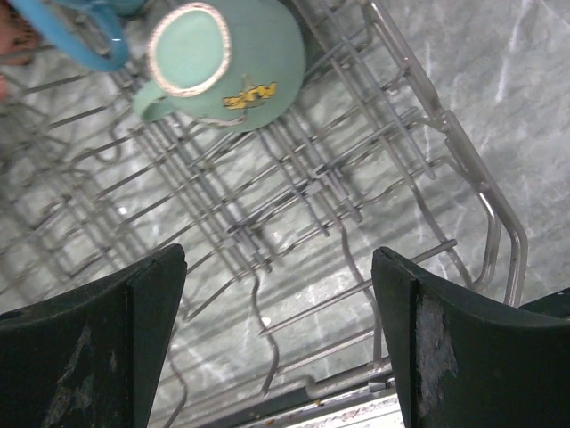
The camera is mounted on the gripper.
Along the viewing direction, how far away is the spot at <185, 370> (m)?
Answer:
0.349
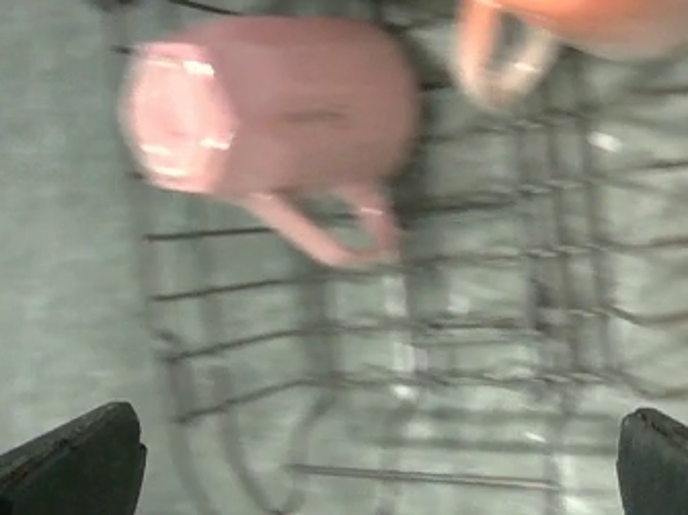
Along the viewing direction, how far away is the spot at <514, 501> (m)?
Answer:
0.387
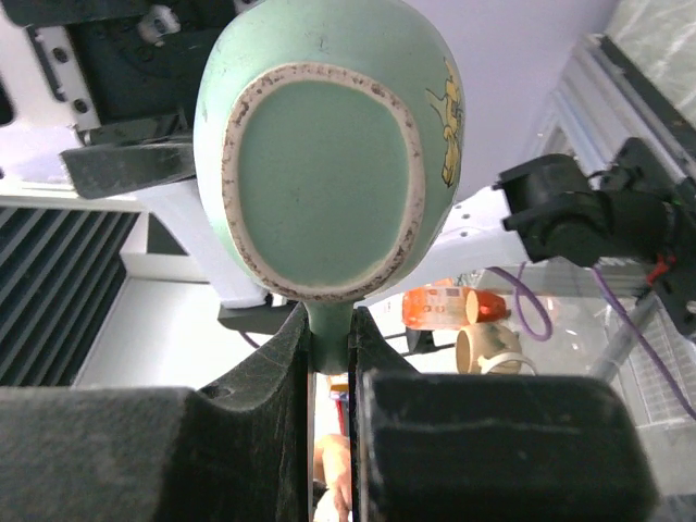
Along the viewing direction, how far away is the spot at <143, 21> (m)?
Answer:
0.176
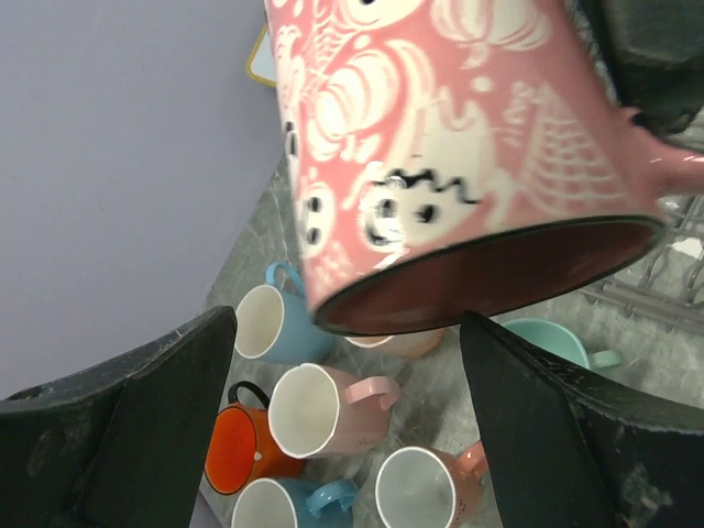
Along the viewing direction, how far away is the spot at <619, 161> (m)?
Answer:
0.082
